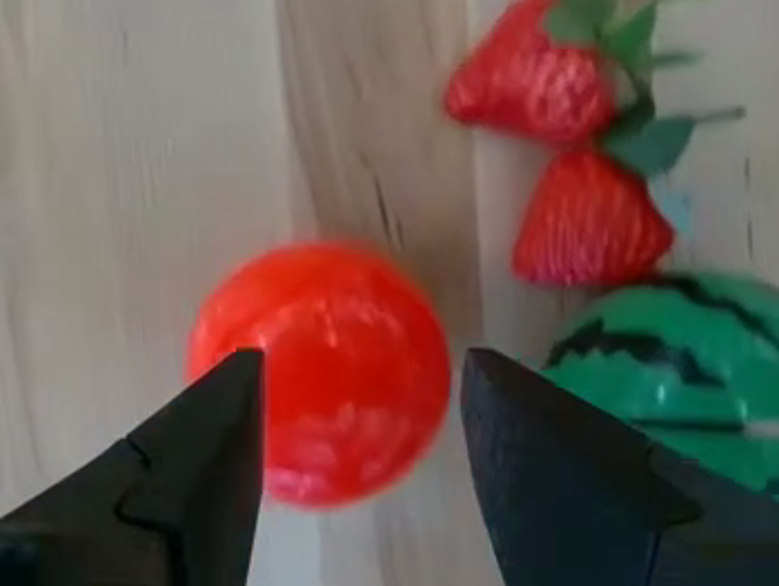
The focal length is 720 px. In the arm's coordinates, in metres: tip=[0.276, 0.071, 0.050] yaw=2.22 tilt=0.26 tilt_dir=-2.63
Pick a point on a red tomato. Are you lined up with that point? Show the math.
Red tomato: at (319, 306)
Spot straight below the gripper: (360, 347)
Error right in the picture ≈ -0.008 m
Error up in the picture ≈ 0.007 m
Picture right, in the arm's axes = (cos(yaw), sin(yaw)) = (cos(2.22), sin(2.22)) = (-0.605, 0.797)
Picture up, in the arm's axes = (-sin(yaw), cos(yaw)) = (-0.797, -0.605)
Move = error right × picture right + error up × picture up = -0.008 × (-0.605, 0.797) + 0.007 × (-0.797, -0.605) = (-0.001, -0.011) m
Goal = tip + move = (0.276, 0.071) + (-0.001, -0.011) = (0.275, 0.060) m
Length of the move = √((-0.001)² + (-0.011)²) = 0.011 m
Lined up (within 0.02 m)? 0.011 < 0.02, so yes
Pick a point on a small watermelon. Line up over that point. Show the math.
Small watermelon: at (695, 353)
Spot straight below the gripper: (360, 347)
Error right in the picture ≈ 0.062 m
Error up in the picture ≈ -0.001 m
Picture right, in the arm's axes = (cos(yaw), sin(yaw)) = (cos(2.22), sin(2.22)) = (-0.605, 0.797)
Picture up, in the arm's axes = (-sin(yaw), cos(yaw)) = (-0.797, -0.605)
Move = error right × picture right + error up × picture up = 0.062 × (-0.605, 0.797) + (-0.001) × (-0.797, -0.605) = (-0.037, 0.050) m
Goal = tip + move = (0.276, 0.071) + (-0.037, 0.050) = (0.239, 0.121) m
Length of the move = √((-0.037)² + 0.050²) = 0.062 m
Lined up before the move (within 0.02 m)? 0.062 ≥ 0.02, so no
